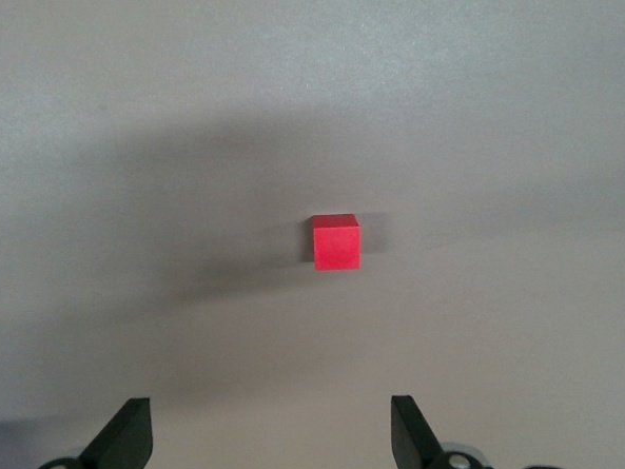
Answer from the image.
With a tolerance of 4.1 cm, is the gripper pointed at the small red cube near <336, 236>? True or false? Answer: false
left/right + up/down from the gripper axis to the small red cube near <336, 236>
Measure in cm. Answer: 4.1 cm to the right, then 5.6 cm up
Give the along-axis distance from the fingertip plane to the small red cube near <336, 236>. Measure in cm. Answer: about 15.5 cm
